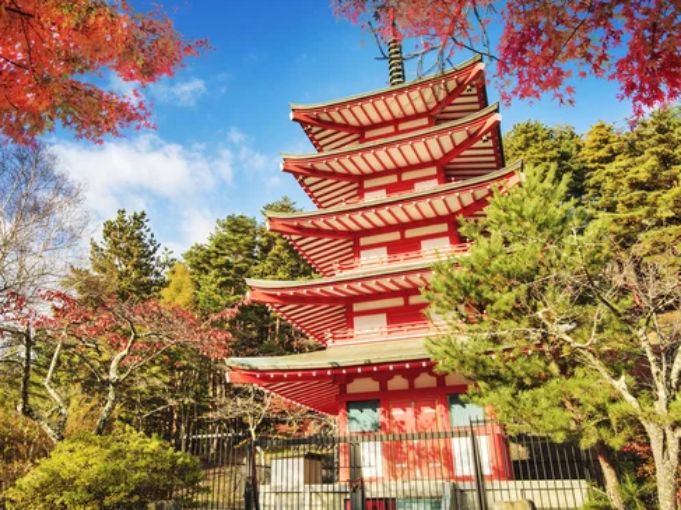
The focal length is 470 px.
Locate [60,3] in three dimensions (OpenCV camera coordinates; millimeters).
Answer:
(-2429, -2183, 3938)

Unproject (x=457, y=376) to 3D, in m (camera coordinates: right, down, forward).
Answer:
(3.02, 3.15, 12.30)

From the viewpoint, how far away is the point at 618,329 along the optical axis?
27.9 ft

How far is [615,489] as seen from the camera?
8.39m

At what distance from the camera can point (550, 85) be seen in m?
4.54

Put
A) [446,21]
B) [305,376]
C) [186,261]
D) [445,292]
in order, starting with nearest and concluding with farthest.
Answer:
[446,21]
[445,292]
[305,376]
[186,261]

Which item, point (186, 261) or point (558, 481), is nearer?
point (558, 481)

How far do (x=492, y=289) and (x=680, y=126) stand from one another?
80.2 ft

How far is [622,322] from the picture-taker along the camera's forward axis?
846 centimetres

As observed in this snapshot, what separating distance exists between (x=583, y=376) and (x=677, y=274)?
2.19 metres

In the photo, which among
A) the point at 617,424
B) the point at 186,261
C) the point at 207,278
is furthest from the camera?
the point at 186,261

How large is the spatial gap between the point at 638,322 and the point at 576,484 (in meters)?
4.03

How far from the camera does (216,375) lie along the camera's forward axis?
95.4 ft

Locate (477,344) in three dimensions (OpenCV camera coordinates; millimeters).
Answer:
(2587, 1704, 9048)

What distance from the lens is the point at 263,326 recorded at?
103 feet

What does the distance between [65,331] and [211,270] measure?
71.9ft

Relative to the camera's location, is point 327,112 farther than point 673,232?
No

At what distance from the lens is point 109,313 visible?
11.8 metres

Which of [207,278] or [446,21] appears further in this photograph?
[207,278]

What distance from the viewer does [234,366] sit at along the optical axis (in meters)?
12.2

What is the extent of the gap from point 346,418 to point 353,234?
5.65 meters

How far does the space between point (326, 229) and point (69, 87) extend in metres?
10.4

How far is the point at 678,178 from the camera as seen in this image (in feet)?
81.7
